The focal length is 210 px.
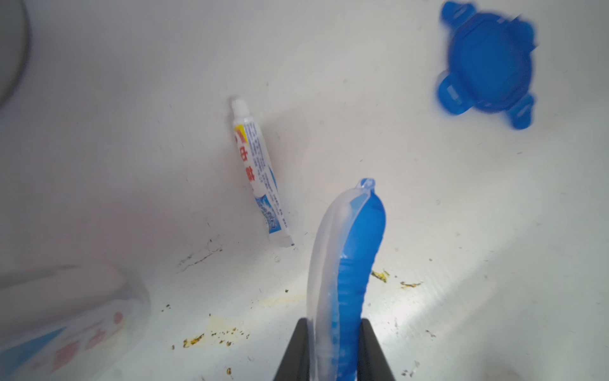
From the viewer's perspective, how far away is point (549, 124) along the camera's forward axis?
0.21 metres

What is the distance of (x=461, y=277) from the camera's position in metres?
0.18

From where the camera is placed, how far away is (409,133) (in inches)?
7.24

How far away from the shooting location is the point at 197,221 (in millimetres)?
155

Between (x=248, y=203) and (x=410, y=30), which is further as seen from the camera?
(x=410, y=30)

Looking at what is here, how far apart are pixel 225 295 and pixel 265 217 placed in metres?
0.06

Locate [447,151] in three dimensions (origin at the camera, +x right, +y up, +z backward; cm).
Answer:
(11.0, 4.4, -18.9)

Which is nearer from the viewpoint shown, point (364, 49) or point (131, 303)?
point (131, 303)

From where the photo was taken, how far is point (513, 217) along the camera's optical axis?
0.20m

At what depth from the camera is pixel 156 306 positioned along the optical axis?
5.82 inches

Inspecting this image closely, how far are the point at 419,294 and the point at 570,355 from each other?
168mm

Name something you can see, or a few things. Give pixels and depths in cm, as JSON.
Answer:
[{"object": "blue toothbrush", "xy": [349, 250], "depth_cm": 8.6}, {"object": "small toothpaste tube", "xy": [259, 170], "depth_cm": 16.0}, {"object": "table", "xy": [212, 336], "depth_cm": 15.3}]

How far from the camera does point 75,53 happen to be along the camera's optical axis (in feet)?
0.49

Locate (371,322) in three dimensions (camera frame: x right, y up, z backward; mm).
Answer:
(38, -88, -171)

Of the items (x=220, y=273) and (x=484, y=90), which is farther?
(x=484, y=90)

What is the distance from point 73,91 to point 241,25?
0.405ft

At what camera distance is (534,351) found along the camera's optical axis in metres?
0.19

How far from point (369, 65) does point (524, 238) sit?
202 mm
